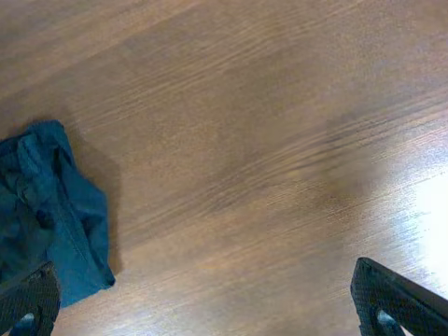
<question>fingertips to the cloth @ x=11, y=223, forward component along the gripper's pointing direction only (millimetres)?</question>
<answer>I'd say 245 millimetres.</answer>
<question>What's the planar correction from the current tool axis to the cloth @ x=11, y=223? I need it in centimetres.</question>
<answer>It's 25.4 centimetres to the left and 16.2 centimetres down in the gripper's frame.</answer>
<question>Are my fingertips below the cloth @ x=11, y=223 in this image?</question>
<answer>Yes.</answer>
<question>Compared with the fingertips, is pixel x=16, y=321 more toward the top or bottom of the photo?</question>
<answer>Pixel x=16, y=321 is nearer the bottom of the photo than the fingertips.</answer>
